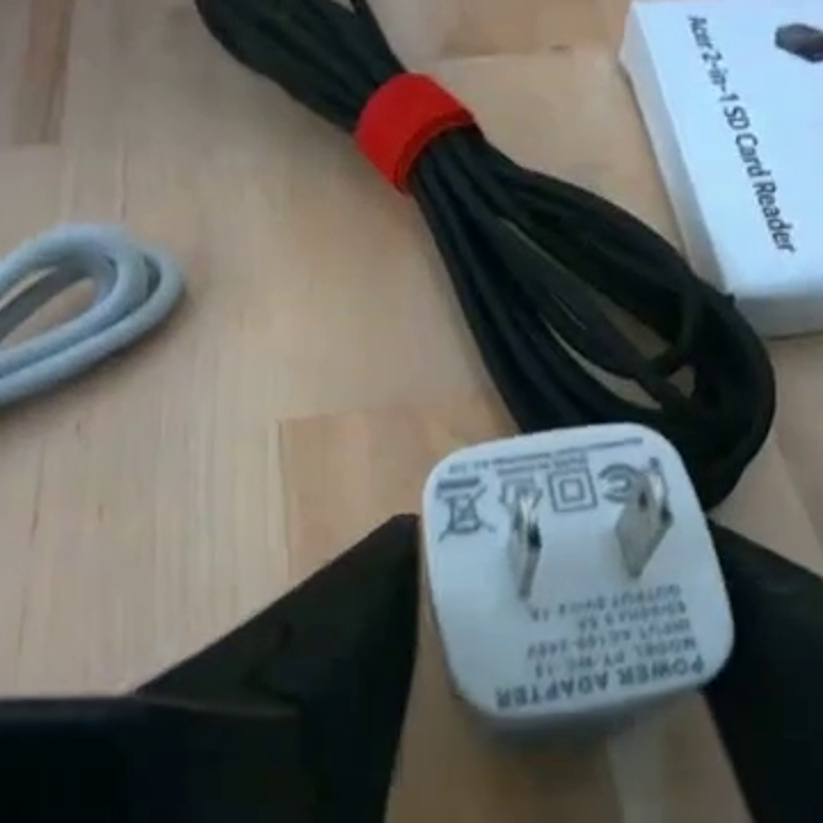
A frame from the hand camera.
1. Before I do anything, I need to know how wide the white power adapter at (581,609) is.
32 mm
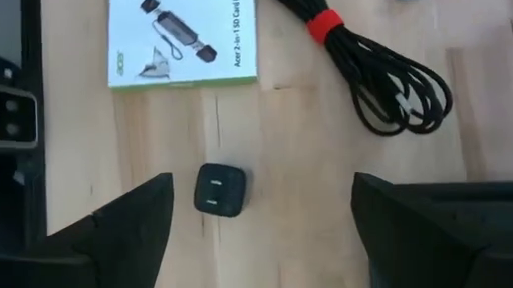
2. Before I do anything, I need to know how wide the small black cube at (221,184) is.
31 mm
